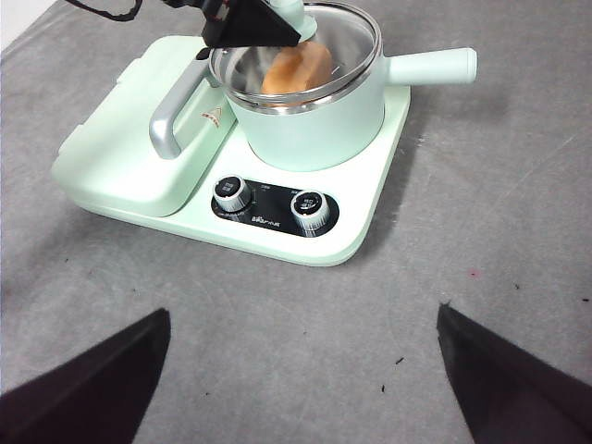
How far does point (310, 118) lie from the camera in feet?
1.201

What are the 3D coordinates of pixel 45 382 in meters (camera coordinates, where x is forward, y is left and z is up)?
(0.082, 0.050, -0.032)

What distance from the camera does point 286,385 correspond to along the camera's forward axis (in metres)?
0.367

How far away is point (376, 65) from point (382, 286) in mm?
203

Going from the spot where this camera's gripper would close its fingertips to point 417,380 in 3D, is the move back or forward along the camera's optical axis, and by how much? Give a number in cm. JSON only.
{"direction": "forward", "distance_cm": 22.6}

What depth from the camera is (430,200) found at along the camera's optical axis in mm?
442

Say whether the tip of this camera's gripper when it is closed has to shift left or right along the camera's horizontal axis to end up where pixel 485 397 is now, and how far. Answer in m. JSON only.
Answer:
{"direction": "right", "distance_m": 0.040}

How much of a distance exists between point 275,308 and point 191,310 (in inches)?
3.50

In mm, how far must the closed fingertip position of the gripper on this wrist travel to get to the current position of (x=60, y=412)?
66

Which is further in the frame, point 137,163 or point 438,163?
point 438,163

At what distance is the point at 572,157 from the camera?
0.436 m

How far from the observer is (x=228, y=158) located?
0.460 meters

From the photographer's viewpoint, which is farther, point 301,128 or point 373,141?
point 373,141

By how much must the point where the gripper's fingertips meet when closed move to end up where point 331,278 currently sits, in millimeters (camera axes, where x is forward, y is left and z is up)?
(291, -27, -28)

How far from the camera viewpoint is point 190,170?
43.2cm

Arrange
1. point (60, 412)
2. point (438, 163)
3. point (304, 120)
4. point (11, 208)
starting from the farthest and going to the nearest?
point (11, 208) → point (438, 163) → point (304, 120) → point (60, 412)

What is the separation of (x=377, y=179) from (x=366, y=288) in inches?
4.15

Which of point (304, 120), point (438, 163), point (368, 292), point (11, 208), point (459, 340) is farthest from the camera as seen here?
point (11, 208)

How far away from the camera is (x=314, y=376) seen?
36.7 cm

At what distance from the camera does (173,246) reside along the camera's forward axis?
47.7 centimetres

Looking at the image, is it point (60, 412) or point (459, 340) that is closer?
point (60, 412)

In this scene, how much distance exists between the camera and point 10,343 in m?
0.449

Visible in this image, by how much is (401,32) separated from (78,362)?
2.069 feet

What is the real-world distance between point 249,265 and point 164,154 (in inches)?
5.65

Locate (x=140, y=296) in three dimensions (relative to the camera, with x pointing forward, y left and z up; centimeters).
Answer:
(44.8, 17.5, -8.1)

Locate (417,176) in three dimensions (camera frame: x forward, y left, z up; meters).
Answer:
(0.463, -0.127, 0.049)

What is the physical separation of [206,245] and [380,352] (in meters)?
0.221
